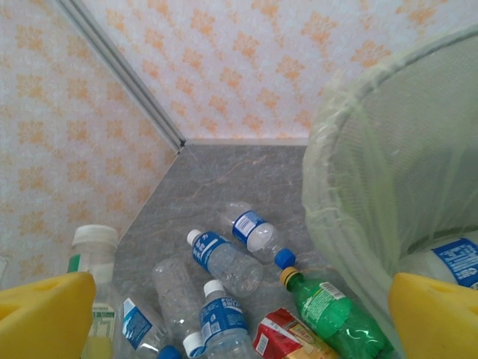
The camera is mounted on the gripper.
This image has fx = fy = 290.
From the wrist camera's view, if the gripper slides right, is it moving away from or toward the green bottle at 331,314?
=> toward
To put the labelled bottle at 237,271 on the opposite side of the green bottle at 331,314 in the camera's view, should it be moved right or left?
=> right
